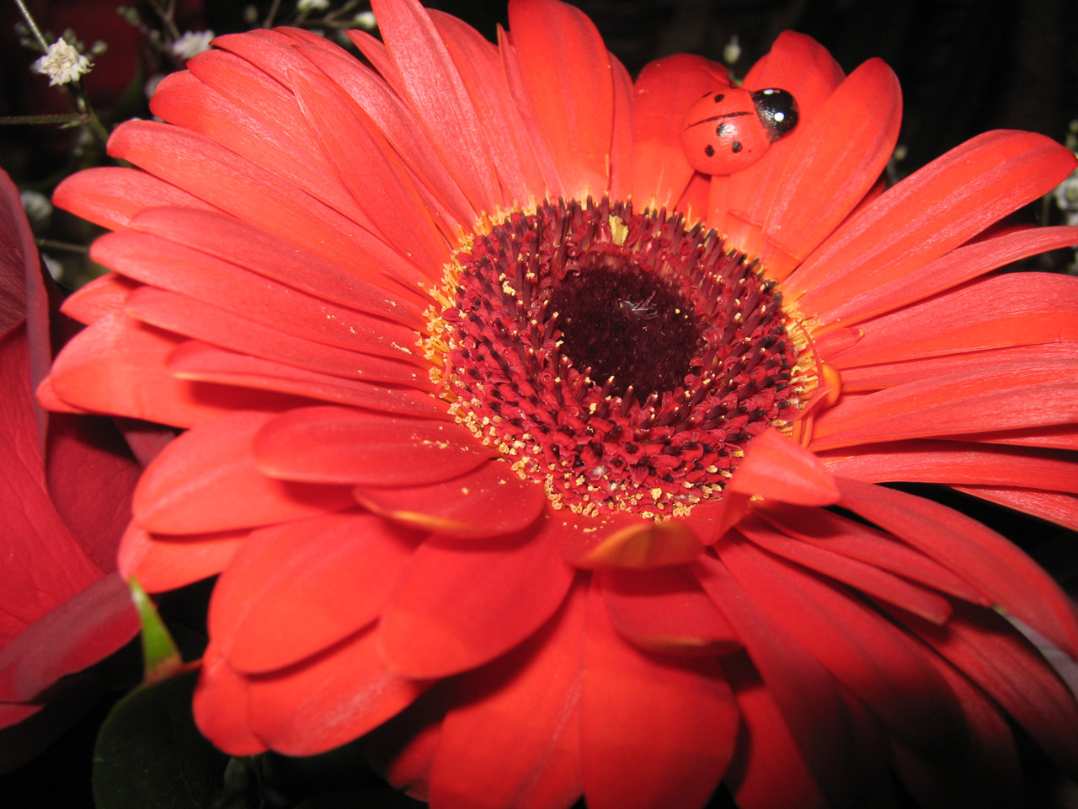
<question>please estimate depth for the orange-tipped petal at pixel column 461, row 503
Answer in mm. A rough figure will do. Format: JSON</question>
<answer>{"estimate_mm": 94}</answer>
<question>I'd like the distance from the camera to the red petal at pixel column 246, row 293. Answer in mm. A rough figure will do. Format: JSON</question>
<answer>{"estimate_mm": 93}</answer>
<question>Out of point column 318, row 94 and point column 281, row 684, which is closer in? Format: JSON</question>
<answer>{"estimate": "point column 281, row 684"}</answer>
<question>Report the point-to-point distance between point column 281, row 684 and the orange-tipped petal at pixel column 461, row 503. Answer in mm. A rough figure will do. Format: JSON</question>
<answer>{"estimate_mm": 23}</answer>
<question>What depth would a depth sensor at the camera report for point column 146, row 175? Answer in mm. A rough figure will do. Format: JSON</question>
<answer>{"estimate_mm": 103}</answer>
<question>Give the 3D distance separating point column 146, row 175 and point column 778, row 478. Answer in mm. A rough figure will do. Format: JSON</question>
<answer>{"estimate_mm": 71}</answer>
